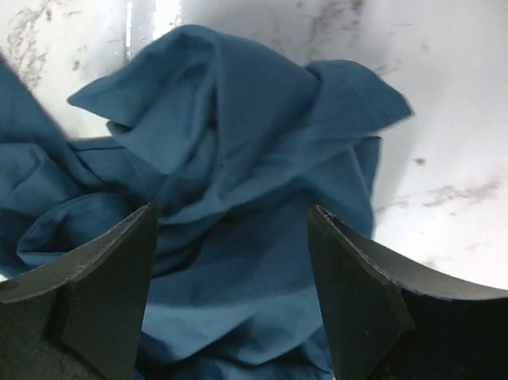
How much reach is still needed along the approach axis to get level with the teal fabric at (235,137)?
2.7 cm
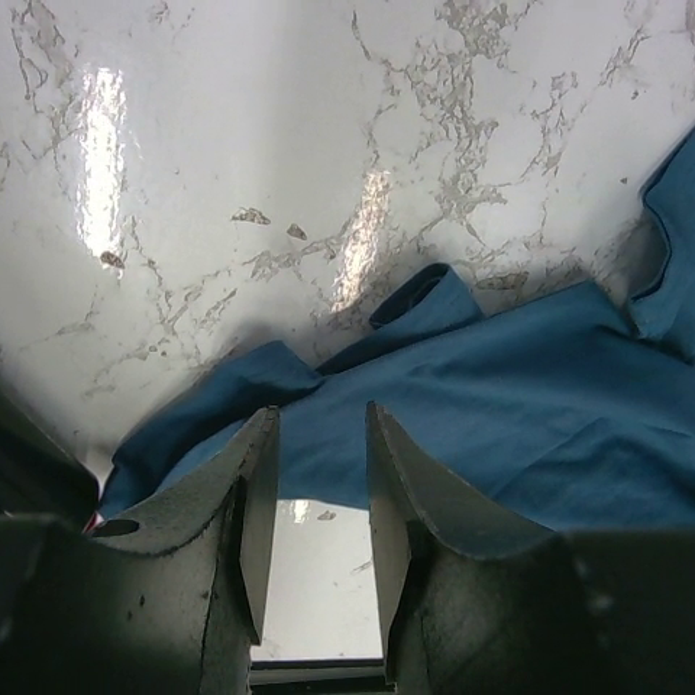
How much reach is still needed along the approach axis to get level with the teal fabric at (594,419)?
7.9 cm
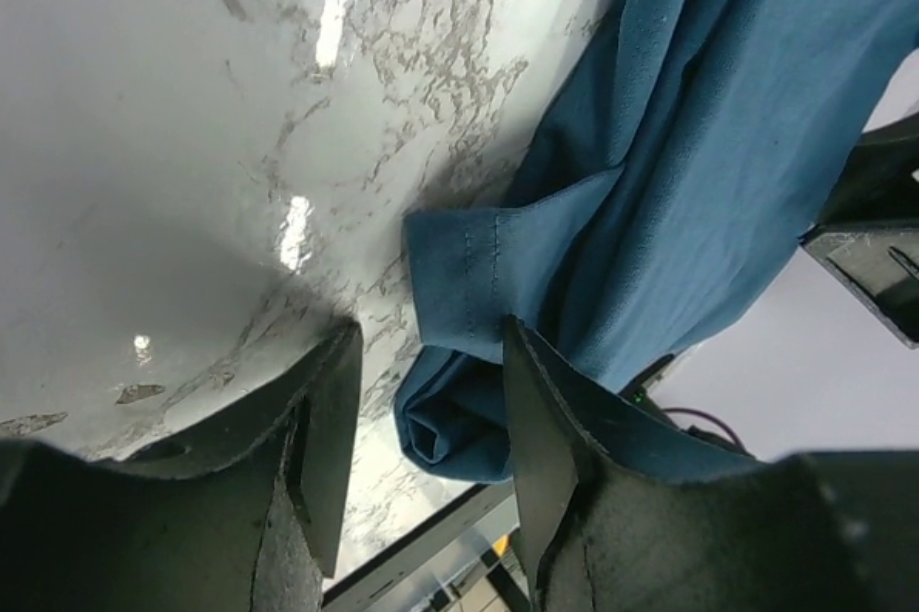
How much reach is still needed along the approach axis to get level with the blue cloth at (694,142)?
1.9 cm
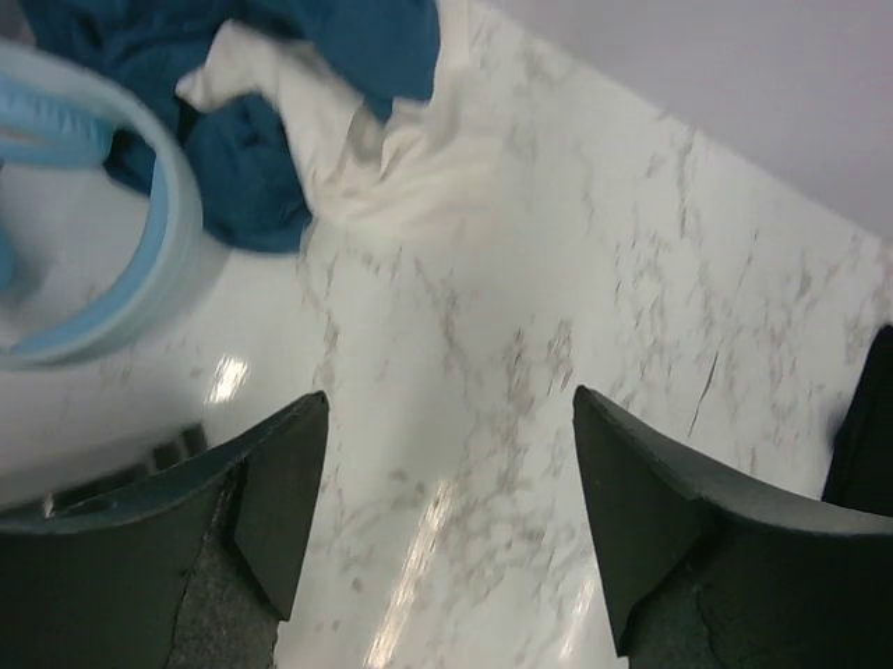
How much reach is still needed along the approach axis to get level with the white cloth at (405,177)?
28.3 cm
